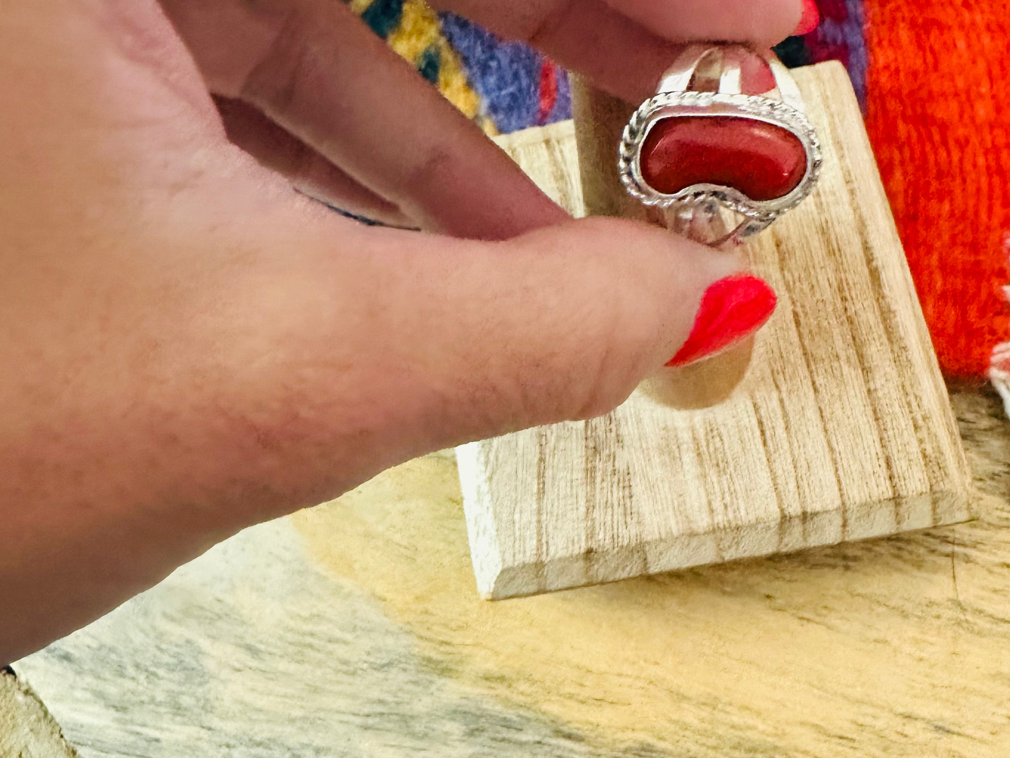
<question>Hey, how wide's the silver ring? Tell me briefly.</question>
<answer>0.02 m wide.</answer>
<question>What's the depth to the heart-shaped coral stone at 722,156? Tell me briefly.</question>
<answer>Close to 0.22 m.</answer>
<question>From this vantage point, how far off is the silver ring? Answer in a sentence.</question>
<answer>I'd estimate 0.22 m.</answer>
